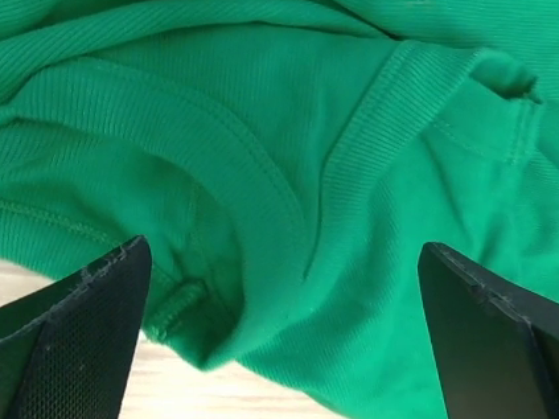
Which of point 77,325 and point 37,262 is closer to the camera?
point 77,325

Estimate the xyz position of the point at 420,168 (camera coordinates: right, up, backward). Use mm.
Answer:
(59, 17, -212)

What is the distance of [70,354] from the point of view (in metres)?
0.095

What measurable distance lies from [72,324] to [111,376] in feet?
0.088

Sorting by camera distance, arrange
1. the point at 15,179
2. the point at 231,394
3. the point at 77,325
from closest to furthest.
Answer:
the point at 77,325 → the point at 15,179 → the point at 231,394

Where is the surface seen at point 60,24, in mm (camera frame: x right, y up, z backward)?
(-70, 59, -164)

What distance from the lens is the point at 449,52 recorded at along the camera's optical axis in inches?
7.55

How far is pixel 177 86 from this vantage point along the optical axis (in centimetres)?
18.0

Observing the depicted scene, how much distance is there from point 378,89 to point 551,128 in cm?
8.8

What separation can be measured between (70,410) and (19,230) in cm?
10.9

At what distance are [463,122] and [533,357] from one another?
14.7 centimetres

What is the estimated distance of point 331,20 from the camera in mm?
186

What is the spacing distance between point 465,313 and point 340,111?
0.342 feet

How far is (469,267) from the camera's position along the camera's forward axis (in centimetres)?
11.6

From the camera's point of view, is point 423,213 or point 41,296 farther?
point 423,213

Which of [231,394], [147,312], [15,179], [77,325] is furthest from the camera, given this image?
[231,394]

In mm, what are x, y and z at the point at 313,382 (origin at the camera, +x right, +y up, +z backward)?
(15, -73, -222)

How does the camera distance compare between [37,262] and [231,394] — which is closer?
[37,262]

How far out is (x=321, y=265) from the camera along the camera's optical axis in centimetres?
21.1

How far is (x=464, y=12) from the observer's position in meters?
0.190

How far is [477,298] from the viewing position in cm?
10.1

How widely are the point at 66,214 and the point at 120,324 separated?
8.2cm

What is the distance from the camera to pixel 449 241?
0.225m
